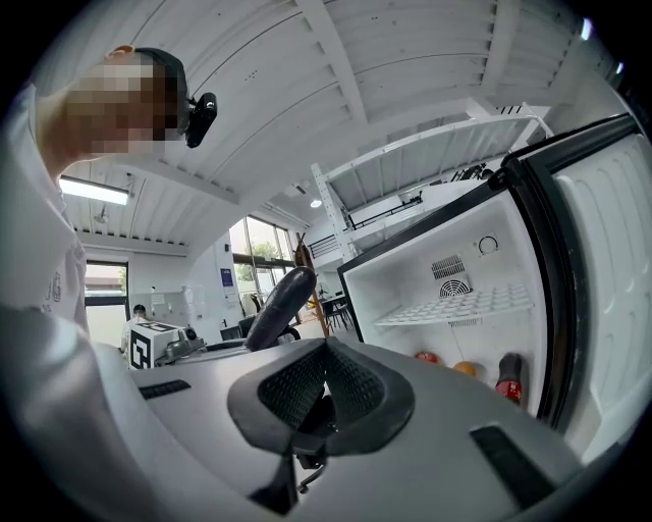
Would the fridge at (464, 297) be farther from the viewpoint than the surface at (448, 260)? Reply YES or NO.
NO

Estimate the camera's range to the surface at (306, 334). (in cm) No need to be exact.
Estimated at 377 cm.

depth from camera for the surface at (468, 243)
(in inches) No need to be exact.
Looks like 12 in.

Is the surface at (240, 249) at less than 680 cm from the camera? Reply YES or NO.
YES

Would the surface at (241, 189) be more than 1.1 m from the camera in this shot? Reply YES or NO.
YES

